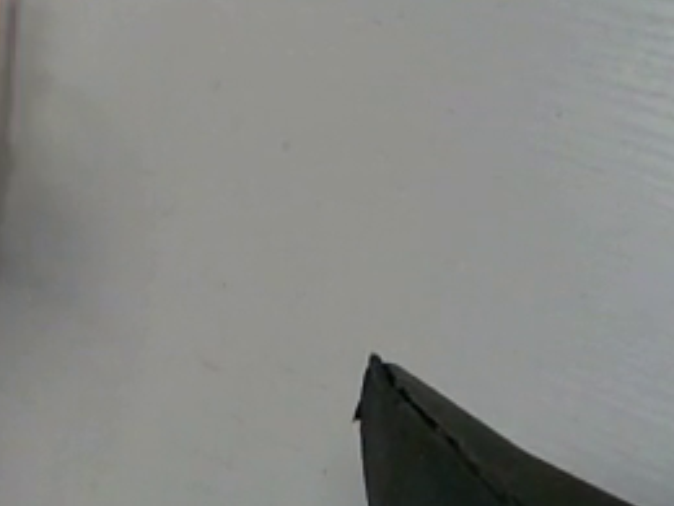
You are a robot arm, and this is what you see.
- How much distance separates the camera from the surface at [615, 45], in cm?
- ~29.4 cm
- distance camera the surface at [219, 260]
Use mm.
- ~367 mm
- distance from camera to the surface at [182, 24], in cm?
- ~38.6 cm
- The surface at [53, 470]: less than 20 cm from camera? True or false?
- false
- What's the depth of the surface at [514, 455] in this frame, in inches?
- ~4.4 in
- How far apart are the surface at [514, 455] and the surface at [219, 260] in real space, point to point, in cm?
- ~26.4 cm
